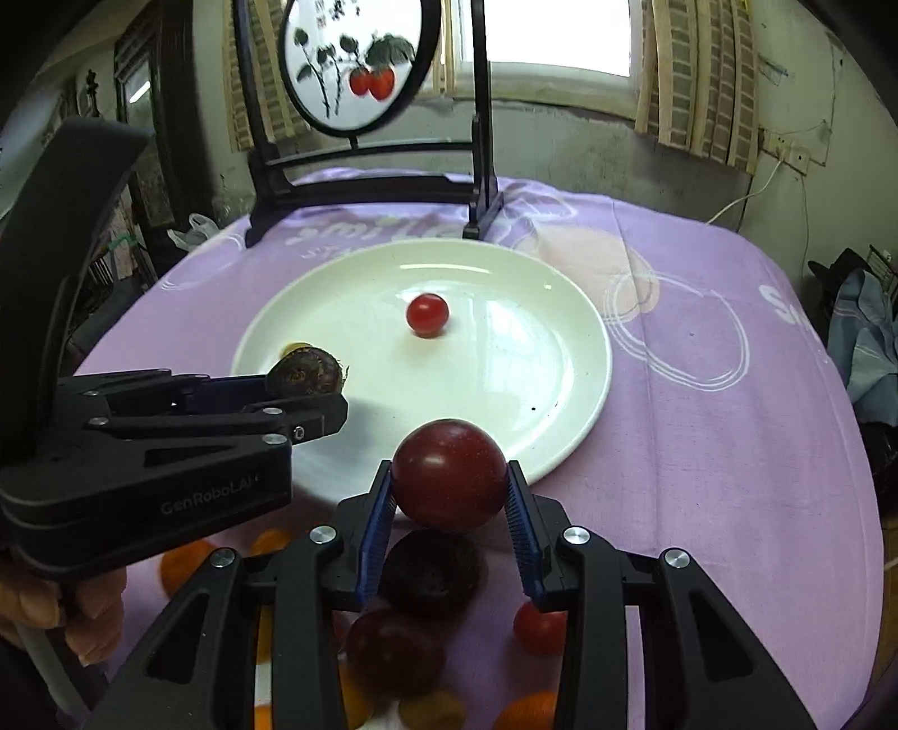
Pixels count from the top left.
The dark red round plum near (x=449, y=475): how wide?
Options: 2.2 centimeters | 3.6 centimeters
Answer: 3.6 centimeters
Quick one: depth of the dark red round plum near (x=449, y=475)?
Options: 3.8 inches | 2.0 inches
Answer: 3.8 inches
